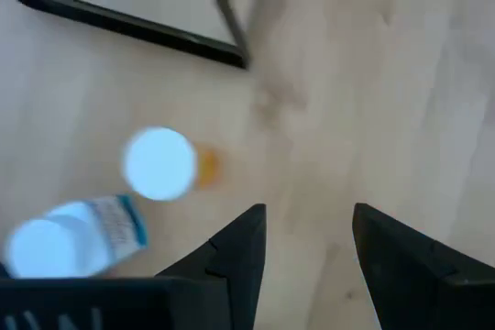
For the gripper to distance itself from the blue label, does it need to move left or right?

right

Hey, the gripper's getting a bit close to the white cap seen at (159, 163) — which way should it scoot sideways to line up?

left

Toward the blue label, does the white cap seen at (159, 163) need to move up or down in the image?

down

